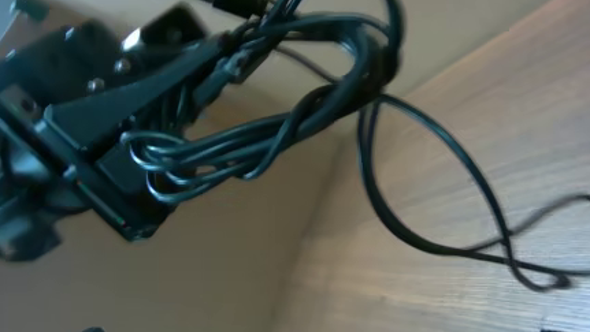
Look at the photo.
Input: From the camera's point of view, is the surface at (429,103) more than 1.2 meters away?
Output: Nope.
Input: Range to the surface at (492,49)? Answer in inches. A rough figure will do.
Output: 23 inches.
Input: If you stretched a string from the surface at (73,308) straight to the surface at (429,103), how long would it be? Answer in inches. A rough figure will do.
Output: 30 inches.
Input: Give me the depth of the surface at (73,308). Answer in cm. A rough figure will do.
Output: 89 centimeters.
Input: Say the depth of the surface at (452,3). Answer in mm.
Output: 591 millimeters.
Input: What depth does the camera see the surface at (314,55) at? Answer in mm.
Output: 835 millimeters.
